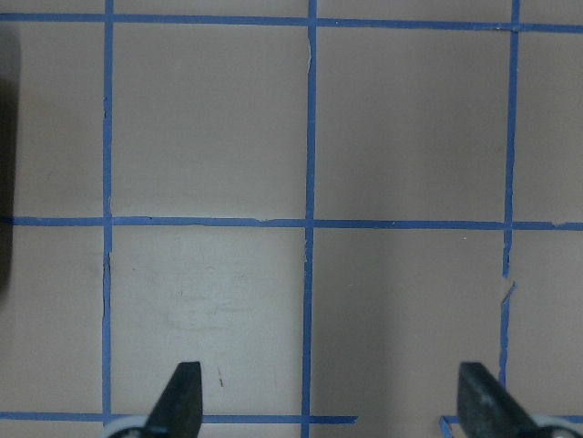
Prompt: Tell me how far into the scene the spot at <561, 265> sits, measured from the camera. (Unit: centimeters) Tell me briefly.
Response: Roughly 51.4 cm from the viewpoint.

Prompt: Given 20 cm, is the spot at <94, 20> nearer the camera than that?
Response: nope

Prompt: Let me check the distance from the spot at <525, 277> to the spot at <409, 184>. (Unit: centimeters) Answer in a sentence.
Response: It comes to 18.2 cm.

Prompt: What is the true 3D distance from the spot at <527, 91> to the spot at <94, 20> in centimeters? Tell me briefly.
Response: approx 52.3 cm

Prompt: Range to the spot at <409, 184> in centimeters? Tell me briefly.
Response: Somewhere near 50.8 cm.

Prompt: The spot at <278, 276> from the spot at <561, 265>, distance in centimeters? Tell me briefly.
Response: Around 34.6 cm, point to point.

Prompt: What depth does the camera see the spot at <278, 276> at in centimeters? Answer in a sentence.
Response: Its depth is about 50.9 cm.

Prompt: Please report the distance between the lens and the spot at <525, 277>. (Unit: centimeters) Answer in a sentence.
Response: I'd estimate 51.3 cm.

